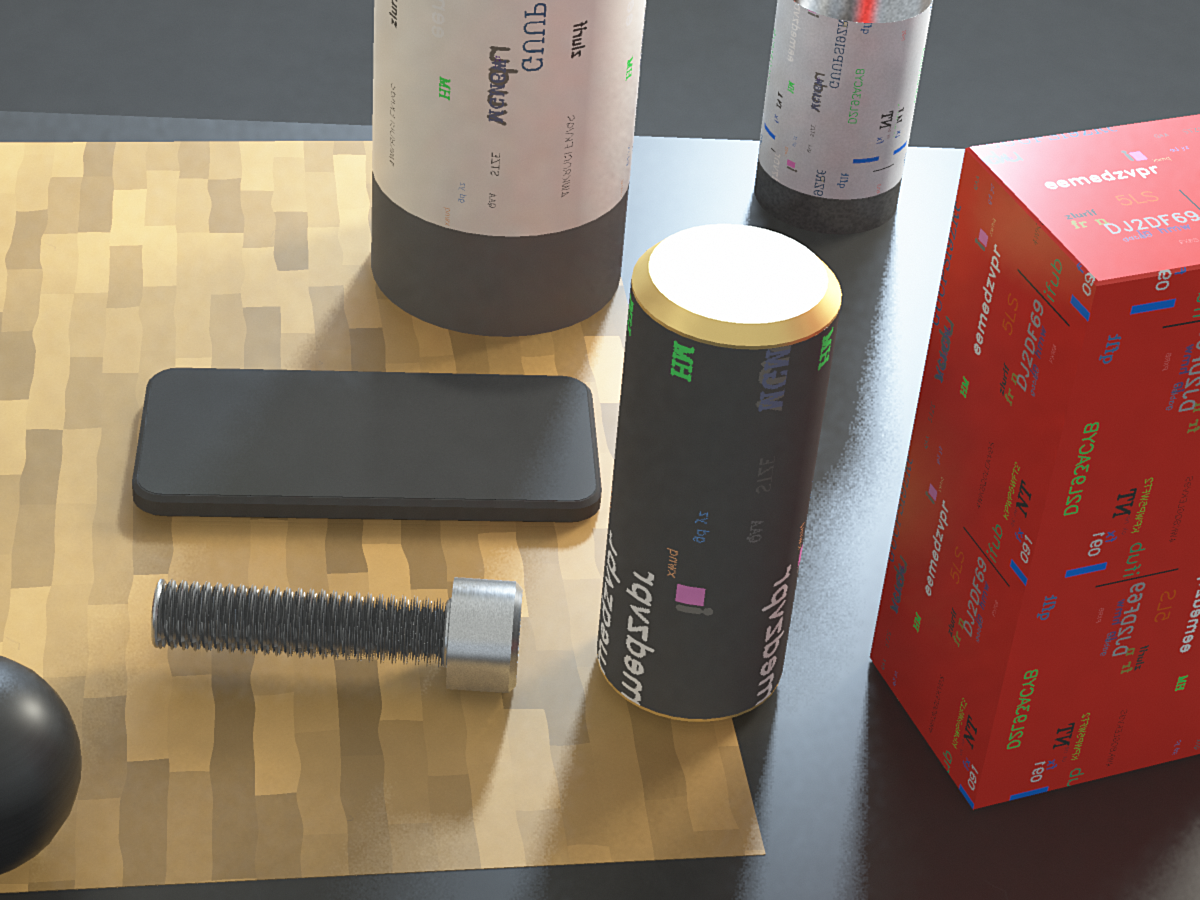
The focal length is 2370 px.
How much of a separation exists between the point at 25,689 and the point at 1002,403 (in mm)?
249

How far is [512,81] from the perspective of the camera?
741 mm

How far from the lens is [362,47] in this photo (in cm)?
272.6

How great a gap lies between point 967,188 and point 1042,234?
3.5cm

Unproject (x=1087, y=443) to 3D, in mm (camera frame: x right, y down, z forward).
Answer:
(116, -2, 566)

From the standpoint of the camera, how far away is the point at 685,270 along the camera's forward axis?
0.593 meters

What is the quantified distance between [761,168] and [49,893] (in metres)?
0.405

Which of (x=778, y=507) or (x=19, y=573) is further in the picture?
(x=19, y=573)

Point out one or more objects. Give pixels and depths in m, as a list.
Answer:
- bolt (352, 626): 0.648 m

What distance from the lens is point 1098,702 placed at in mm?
629

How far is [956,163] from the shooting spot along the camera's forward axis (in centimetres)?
91.5

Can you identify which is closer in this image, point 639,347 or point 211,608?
point 639,347

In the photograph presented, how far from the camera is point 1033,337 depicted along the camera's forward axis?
0.565 meters

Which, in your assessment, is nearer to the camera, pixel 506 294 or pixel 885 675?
pixel 885 675

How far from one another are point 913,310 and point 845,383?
54mm

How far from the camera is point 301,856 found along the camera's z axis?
60.8cm

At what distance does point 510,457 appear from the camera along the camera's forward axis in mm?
733

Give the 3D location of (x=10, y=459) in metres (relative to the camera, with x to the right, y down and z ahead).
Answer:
(-0.181, 0.003, 0.728)
